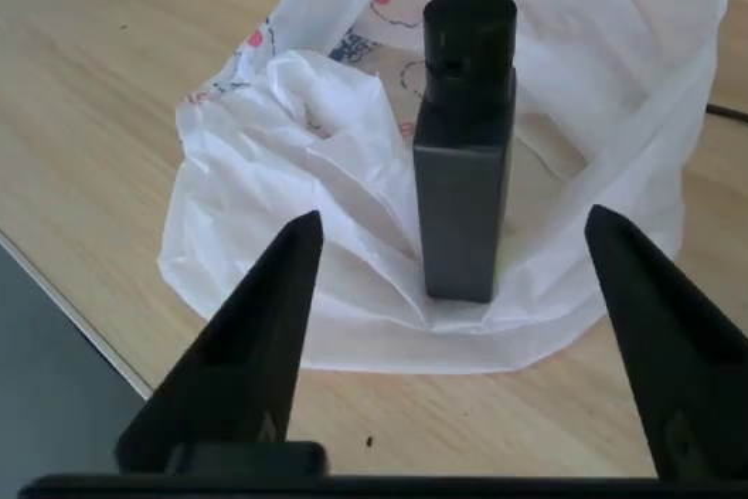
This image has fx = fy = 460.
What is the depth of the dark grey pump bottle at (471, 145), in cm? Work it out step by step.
Actual size: about 3.1 cm
Edge pixels: (414, 141), (510, 149)
Size in pixels = sqrt((510 - 414)^2 + (149 - 141)^2) = 96 px
Distance = focal length * actual size / size in pixels = 460 * 3.1 / 96 = 14.9 cm
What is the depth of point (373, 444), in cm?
21.1
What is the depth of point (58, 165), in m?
0.332
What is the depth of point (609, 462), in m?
0.204
